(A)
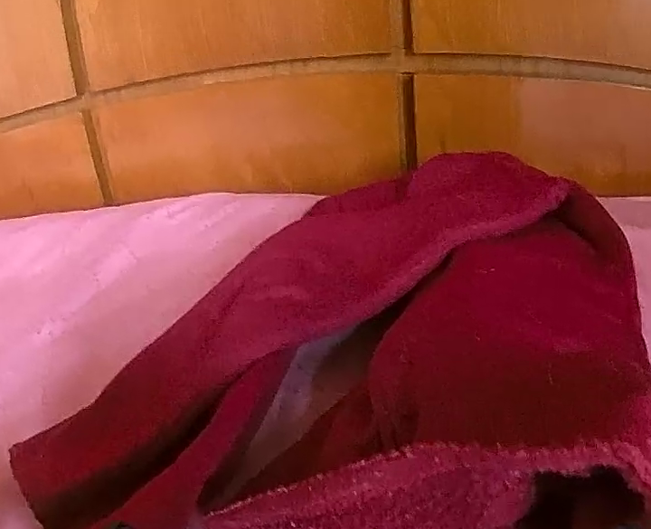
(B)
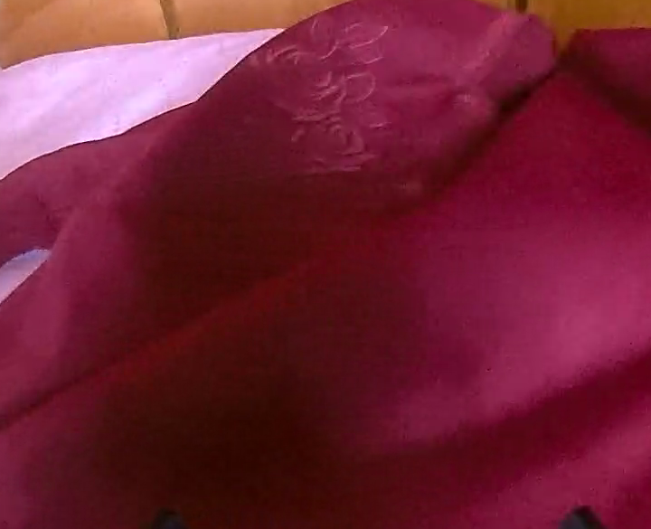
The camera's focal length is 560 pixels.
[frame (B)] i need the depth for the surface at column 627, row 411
159 mm
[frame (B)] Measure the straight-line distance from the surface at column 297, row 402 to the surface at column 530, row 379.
77 mm
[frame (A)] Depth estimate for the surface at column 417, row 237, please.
331 mm
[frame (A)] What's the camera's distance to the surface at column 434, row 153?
603 mm
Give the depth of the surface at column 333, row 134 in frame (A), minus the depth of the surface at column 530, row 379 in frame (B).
446 mm
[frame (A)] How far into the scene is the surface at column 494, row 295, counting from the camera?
265 mm
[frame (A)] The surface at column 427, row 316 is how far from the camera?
259 mm
